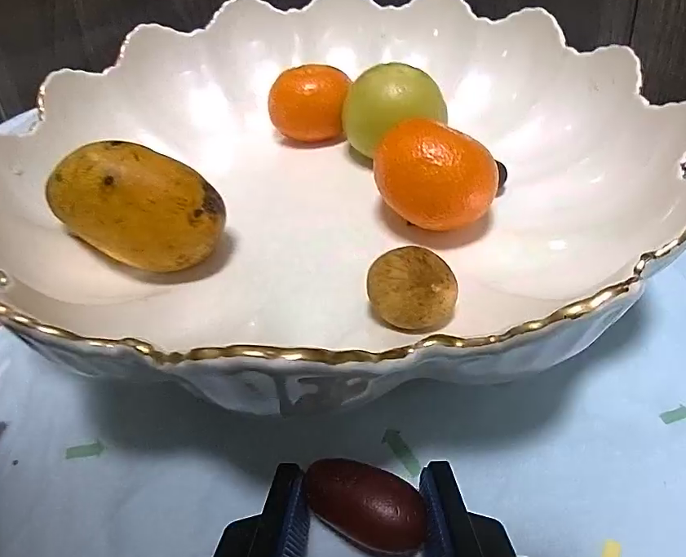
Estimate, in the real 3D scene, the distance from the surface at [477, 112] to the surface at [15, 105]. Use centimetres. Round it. Best guess: 46 centimetres.
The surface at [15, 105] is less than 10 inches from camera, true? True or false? false
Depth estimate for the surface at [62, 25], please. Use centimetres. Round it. 42 centimetres from the camera.
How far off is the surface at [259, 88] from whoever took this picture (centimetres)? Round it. The depth is 28 centimetres.
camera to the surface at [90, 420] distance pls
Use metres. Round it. Depth: 0.15 metres.
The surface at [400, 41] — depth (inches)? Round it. Somewhere near 11 inches.
